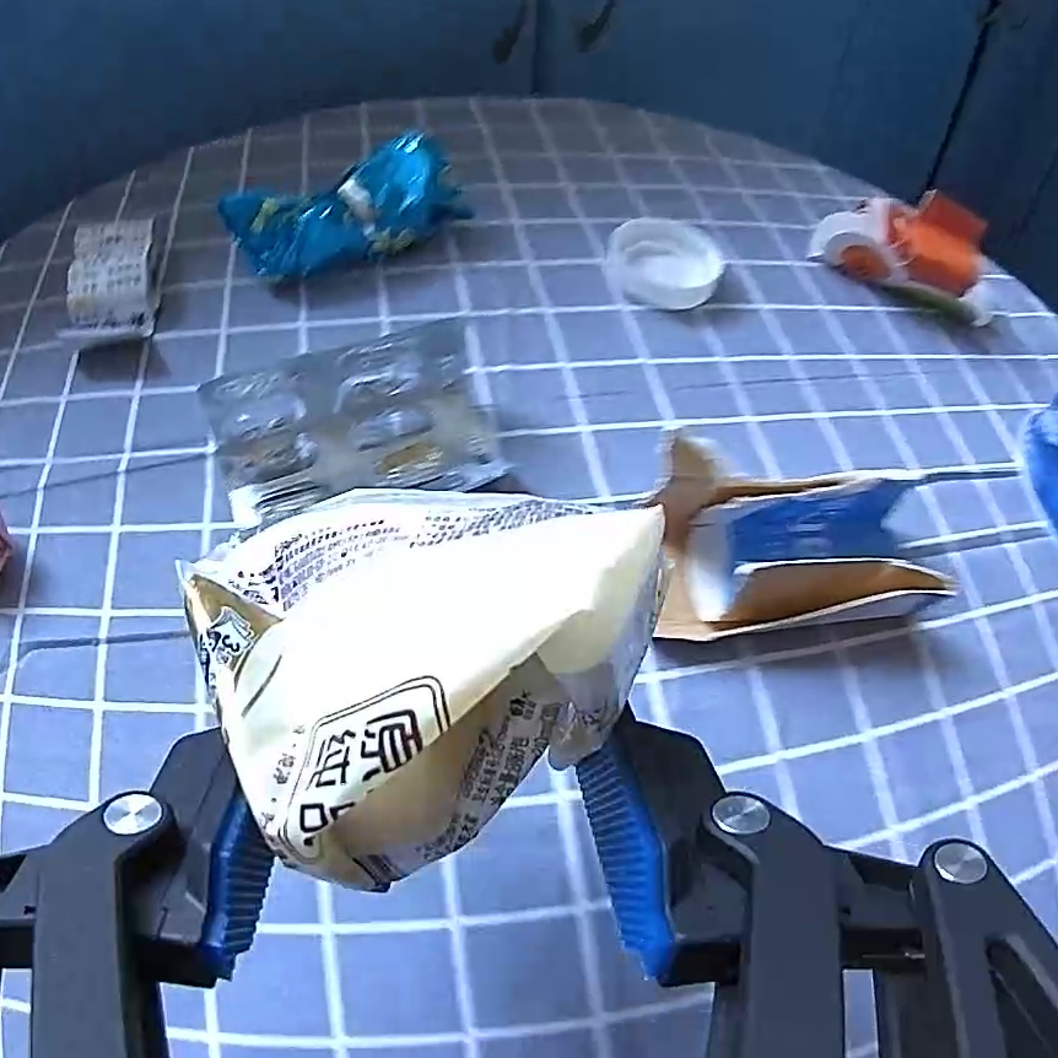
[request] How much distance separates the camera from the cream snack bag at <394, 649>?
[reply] 8.5 cm
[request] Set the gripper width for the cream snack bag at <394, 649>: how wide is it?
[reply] 5.6 cm
